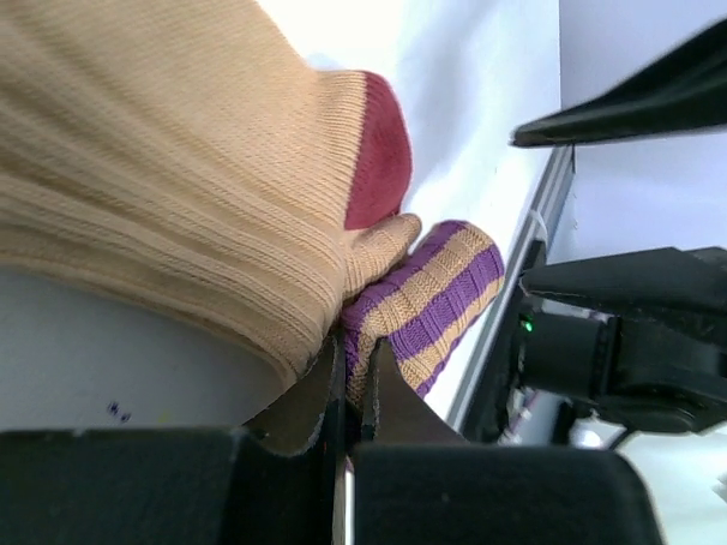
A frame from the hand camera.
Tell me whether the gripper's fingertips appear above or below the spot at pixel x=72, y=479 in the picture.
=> Above
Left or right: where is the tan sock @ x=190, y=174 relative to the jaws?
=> Left
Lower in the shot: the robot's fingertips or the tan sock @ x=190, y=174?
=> The robot's fingertips
